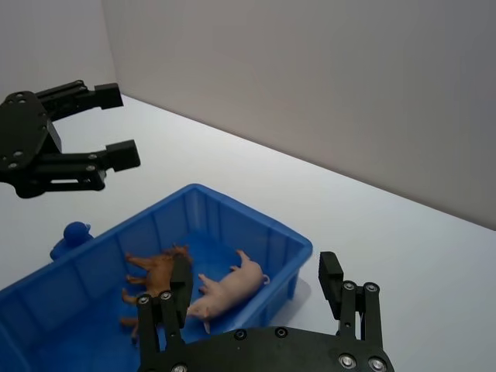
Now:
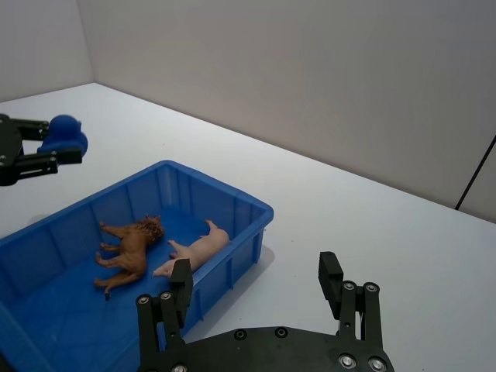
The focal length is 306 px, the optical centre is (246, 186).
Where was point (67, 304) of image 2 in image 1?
[92, 345]
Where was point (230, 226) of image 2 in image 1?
[263, 257]
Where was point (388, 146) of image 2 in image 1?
[433, 165]
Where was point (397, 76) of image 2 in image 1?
[446, 89]
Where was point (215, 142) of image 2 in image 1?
[243, 158]
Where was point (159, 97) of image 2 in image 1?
[184, 109]
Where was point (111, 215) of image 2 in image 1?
[137, 245]
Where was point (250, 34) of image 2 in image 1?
[280, 45]
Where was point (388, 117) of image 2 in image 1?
[434, 133]
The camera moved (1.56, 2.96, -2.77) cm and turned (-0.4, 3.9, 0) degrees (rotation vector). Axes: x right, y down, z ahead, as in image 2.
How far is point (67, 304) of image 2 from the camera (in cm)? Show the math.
Match in image 1: (92, 345)
Lens distortion: small
Corrected for the turn = (92, 345) rotated by (0.4, -3.9, 0) degrees = (66, 348)
Shift in y = 348 - 304 = 44 px
Pixels from centre = 348 - 186 = 162 px
Depth = (focal length × move down - pixels from centre × move ahead) / shift = (306 × 2.96 - 162 × (-2.77)) / 44 = (905.76 - (-448.74)) / 44 = 1354.5 / 44 = 30.8 cm
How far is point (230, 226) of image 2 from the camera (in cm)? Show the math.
Match in image 1: (263, 257)
Lens distortion: small
Corrected for the turn = (263, 257) rotated by (0.4, -3.9, 0) degrees = (242, 255)
Shift in y = 255 - 226 = 29 px
Pixels from centre = 255 - 186 = 69 px
Depth = (focal length × move down - pixels from centre × move ahead) / shift = (306 × 2.96 - 69 × (-2.77)) / 29 = (905.76 - (-191.13)) / 29 = 1096.89 / 29 = 37.8 cm
